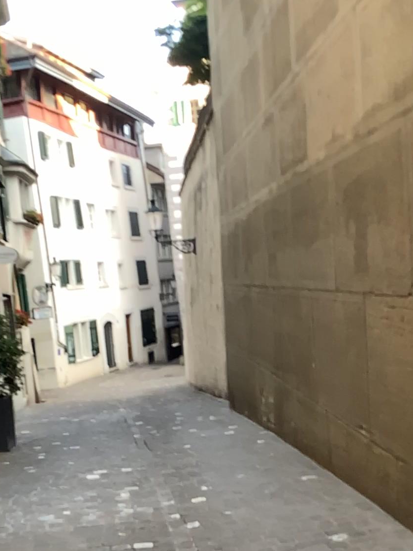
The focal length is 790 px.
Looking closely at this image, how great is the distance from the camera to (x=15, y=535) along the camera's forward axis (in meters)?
4.70

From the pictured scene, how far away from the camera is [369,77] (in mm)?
4456

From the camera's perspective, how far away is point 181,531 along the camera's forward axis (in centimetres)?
449

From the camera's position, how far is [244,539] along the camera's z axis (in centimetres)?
423

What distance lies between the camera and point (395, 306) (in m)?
4.22

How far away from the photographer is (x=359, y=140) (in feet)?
15.5

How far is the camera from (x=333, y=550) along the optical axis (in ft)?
12.7
